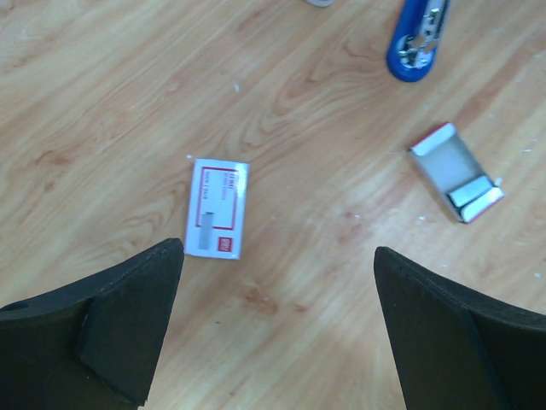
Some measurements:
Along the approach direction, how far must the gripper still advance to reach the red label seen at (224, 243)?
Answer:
around 4.8 cm
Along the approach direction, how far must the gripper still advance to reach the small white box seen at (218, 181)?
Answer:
around 8.3 cm
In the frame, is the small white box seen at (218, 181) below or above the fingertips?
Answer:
above
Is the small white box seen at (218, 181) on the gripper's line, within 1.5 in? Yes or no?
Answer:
no
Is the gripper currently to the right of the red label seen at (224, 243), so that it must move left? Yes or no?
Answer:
yes
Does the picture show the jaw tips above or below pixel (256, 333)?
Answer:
above
